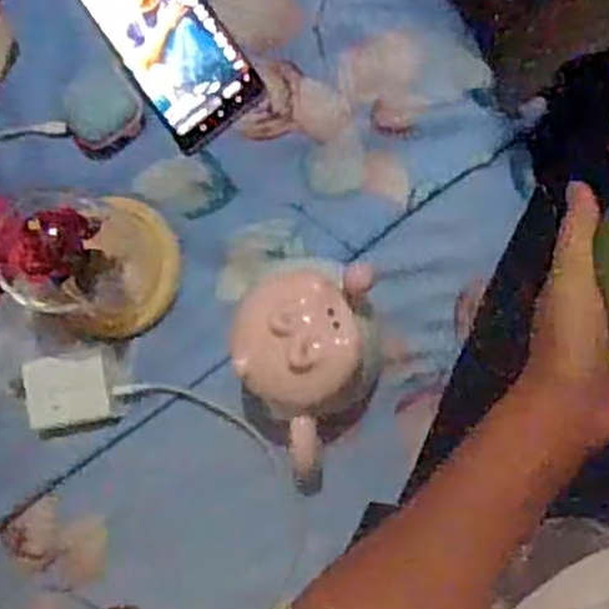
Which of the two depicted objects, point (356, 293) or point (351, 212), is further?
point (351, 212)

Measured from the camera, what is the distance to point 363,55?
0.628 meters

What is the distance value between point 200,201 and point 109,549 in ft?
0.857

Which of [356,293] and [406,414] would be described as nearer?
[356,293]

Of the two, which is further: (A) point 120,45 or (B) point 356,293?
(A) point 120,45

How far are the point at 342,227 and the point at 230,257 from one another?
0.278 ft

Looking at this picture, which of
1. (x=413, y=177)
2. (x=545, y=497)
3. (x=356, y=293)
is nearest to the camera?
(x=545, y=497)

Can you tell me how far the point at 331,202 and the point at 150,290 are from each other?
0.143 m

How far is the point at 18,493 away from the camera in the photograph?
67.1 centimetres

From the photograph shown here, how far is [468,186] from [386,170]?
0.057 meters

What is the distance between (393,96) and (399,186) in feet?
0.200

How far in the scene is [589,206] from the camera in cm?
48.3

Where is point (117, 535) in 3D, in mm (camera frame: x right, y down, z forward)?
(-136, 169, 659)

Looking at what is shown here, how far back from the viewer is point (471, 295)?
2.015 ft

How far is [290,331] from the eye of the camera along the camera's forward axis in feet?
1.757

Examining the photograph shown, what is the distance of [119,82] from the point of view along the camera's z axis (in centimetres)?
65.9

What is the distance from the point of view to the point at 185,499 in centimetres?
64.3

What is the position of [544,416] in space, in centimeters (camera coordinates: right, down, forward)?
(13.1, 6.1, 49.7)

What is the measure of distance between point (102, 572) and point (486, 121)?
0.419 metres

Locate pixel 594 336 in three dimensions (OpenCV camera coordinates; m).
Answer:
(0.155, 0.017, 0.490)

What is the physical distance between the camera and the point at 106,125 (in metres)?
0.659

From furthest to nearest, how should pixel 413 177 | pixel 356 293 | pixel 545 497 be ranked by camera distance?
pixel 413 177 → pixel 356 293 → pixel 545 497

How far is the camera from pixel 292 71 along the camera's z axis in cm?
63.8
